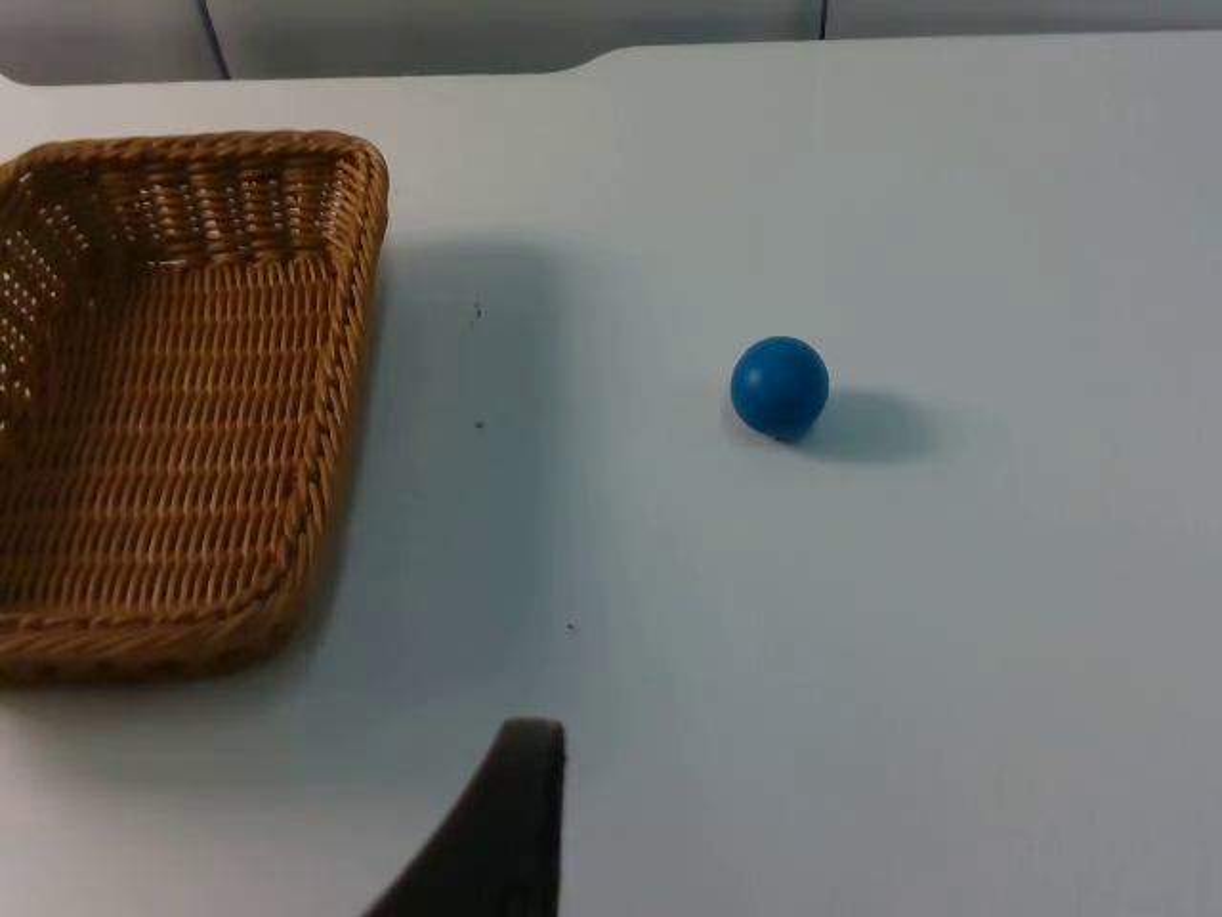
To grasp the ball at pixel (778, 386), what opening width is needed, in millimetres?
43 mm.
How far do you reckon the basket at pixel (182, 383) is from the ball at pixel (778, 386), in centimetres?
27.5 cm.
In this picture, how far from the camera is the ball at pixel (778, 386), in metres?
0.496 m.
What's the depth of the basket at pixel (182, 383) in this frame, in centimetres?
54.5 cm.
